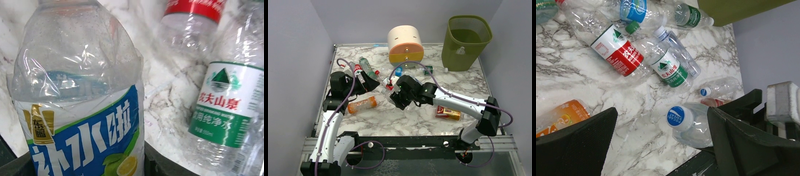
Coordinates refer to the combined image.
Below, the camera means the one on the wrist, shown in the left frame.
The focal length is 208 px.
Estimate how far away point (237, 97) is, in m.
0.23
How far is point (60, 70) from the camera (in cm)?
8.5
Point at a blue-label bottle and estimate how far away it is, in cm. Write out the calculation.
Pixel: (84, 143)
Edges: (17, 114), (142, 113)
Size in pixels = sqrt((142 - 17)^2 + (114 - 113)^2) = 125 px
Actual size ≈ 5.6 cm
Depth = focal length * actual size / size in pixels = 208 * 5.6 / 125 = 9.3 cm
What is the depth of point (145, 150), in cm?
11.4
